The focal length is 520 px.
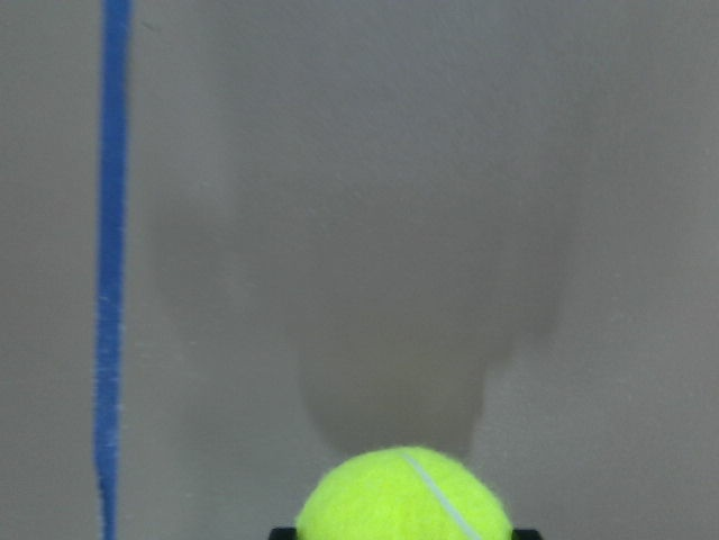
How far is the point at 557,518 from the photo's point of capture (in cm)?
20.6

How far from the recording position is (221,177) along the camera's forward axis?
184 millimetres

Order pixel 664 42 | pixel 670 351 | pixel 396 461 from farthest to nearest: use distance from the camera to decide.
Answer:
1. pixel 670 351
2. pixel 664 42
3. pixel 396 461

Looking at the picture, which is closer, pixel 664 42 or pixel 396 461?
pixel 396 461

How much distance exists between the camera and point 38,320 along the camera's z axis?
7.69 inches

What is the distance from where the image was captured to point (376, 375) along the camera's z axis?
196 mm

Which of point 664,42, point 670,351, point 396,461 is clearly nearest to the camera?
point 396,461

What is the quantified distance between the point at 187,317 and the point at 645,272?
16.9cm

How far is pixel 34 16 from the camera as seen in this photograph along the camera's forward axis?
175 mm

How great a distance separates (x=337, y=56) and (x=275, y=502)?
6.69 inches

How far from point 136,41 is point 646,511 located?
25.9cm

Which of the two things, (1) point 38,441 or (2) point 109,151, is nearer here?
(2) point 109,151

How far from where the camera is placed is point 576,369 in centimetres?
19.4

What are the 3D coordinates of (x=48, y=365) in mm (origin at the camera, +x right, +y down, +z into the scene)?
(-119, 37, 199)

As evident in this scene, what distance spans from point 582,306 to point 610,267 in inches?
0.68

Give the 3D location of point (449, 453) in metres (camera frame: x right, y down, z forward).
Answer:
(0.035, 0.072, 0.202)

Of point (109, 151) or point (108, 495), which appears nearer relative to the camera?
point (109, 151)

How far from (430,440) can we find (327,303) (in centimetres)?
6.7

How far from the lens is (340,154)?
18.1cm

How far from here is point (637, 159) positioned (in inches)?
7.05

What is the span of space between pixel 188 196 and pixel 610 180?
0.149m

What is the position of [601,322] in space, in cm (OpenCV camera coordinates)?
(8.9, 2.0, 19.1)

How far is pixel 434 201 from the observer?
184mm
